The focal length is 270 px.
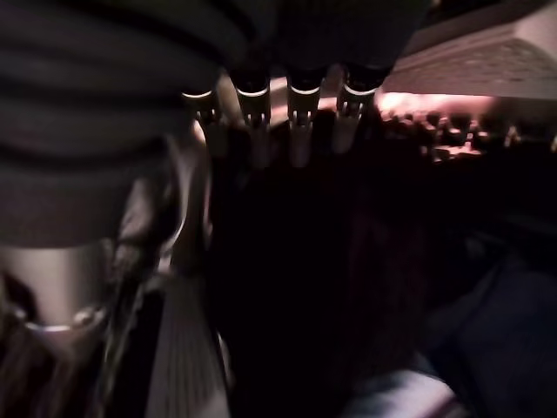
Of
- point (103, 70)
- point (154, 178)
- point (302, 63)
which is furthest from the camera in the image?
point (154, 178)

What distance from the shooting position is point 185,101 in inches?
3.11

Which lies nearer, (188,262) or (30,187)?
(30,187)

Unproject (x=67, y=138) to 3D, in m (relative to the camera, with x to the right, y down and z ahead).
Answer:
(-0.046, -0.020, 0.064)

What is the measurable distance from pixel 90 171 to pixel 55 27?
0.036m

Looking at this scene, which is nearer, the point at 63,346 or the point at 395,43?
the point at 395,43

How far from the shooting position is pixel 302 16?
63 mm

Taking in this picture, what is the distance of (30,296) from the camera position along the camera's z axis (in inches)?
3.86

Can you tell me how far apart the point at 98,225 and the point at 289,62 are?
0.078 meters

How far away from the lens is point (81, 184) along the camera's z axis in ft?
0.242

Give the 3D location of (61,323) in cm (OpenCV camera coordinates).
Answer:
(-7.9, 3.9, 10.6)

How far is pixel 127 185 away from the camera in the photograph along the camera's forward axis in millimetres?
86

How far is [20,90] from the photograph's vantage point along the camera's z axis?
6.1 centimetres

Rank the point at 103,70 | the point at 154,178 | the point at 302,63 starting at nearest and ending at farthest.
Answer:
the point at 103,70 < the point at 302,63 < the point at 154,178

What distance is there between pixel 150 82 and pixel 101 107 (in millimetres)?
12

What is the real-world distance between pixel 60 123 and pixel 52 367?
0.514 ft

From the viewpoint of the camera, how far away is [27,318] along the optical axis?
103 mm

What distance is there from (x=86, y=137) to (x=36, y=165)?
0.014 meters

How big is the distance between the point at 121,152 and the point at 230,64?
0.124ft

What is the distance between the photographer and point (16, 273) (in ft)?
0.306

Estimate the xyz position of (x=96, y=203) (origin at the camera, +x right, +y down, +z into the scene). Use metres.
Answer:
(-0.050, -0.006, 0.082)

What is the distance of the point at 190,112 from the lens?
0.083m

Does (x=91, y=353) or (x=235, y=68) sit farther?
(x=91, y=353)
